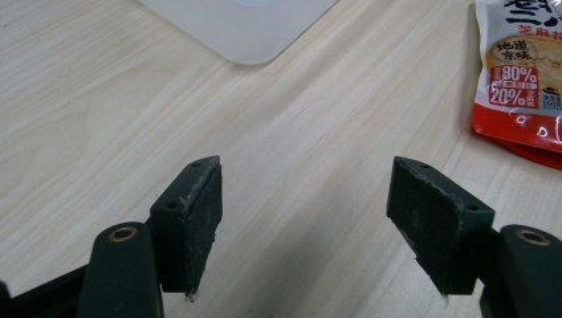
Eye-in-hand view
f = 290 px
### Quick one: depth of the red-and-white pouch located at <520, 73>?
About 165 millimeters.

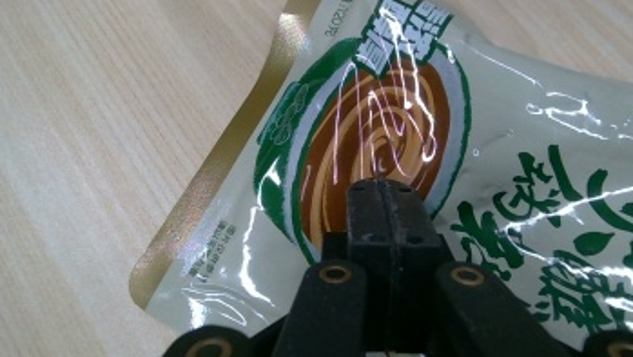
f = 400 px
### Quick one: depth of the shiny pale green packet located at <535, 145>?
About 107 millimeters.

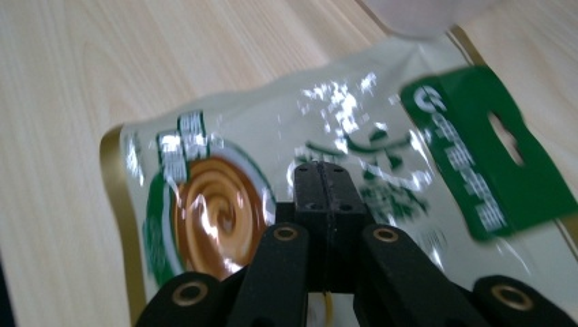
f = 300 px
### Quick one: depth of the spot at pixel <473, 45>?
About 143 millimeters.

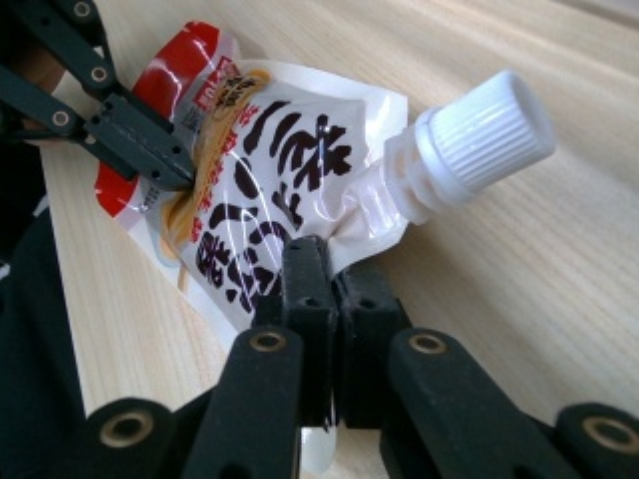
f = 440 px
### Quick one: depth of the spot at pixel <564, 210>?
About 103 millimeters.

